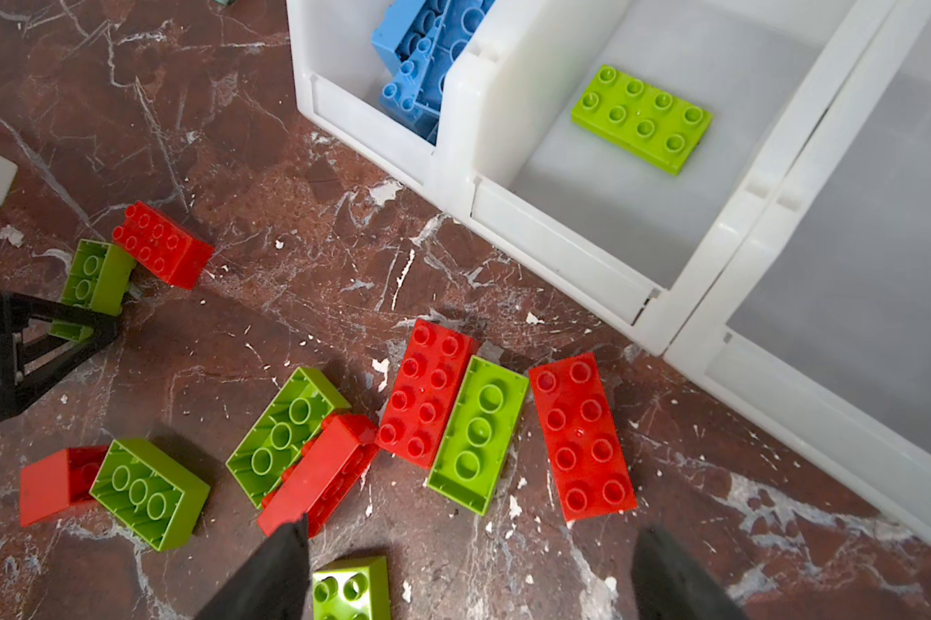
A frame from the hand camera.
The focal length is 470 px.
[request] To slide the single green lego located at (643,118) away from the centre of the photo, which side of it should you push on, right or left?
[reply] left
[request] In a selfie-style mirrored version of this photo, is the single green lego located at (643,118) on the right side?
[reply] no
